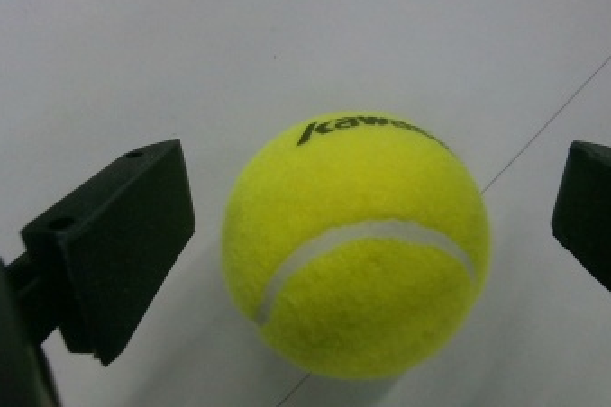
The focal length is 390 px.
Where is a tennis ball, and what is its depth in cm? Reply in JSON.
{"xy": [354, 265], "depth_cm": 7.1}
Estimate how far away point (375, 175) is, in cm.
7.4
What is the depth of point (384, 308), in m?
0.072
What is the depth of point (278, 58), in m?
0.143
